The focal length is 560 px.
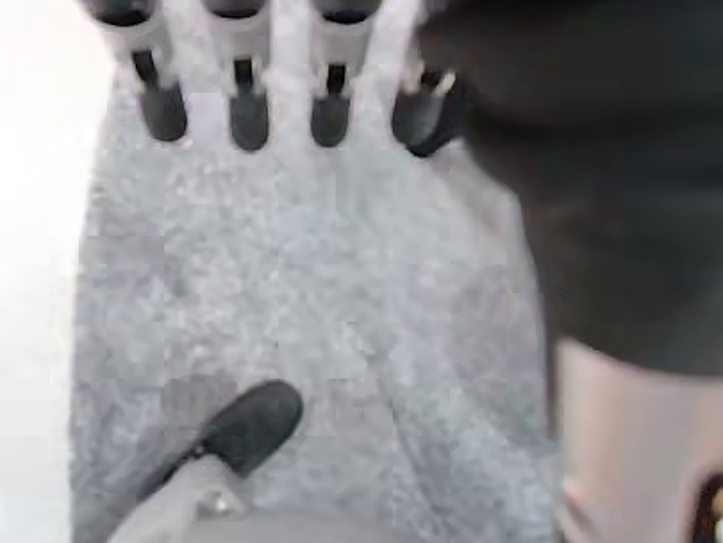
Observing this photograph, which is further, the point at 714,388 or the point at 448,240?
the point at 448,240

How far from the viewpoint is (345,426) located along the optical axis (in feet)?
1.975

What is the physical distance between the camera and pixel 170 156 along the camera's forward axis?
632 mm

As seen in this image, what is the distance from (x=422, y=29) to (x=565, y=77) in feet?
0.064

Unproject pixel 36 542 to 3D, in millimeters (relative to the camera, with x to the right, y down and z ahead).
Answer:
(-320, 268, 517)

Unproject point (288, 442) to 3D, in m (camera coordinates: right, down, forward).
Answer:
(-0.079, 0.182, 0.589)

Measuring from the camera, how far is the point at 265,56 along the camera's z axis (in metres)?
0.136

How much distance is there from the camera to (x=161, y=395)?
0.570m

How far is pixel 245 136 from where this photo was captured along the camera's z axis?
0.157 metres

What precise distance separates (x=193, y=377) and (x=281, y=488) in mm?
148

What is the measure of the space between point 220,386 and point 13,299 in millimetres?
242

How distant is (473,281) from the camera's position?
672 mm

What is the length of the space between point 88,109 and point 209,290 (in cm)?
26.3

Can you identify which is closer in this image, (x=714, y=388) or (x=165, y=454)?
(x=714, y=388)

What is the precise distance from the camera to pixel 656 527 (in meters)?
0.090

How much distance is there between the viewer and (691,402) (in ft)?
0.219

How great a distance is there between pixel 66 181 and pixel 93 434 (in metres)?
0.284

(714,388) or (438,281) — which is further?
(438,281)

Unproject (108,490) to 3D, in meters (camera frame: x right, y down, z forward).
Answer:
(-0.257, 0.223, 0.540)

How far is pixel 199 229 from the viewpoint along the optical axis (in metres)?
0.620

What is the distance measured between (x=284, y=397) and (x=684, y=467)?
54.1 cm
